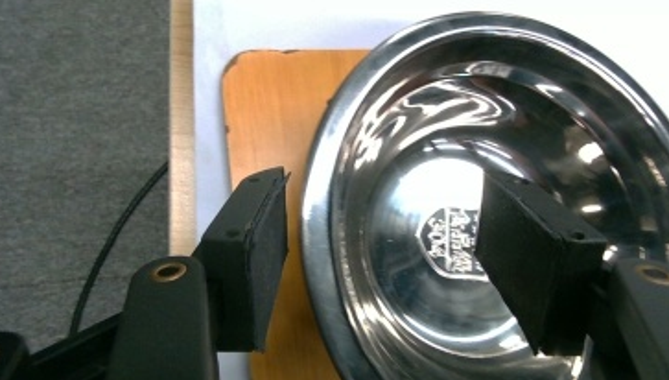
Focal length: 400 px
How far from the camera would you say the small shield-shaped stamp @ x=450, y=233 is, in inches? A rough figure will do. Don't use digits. six inches
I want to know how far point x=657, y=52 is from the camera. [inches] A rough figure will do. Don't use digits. nine inches
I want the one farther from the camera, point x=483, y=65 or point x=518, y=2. point x=518, y=2
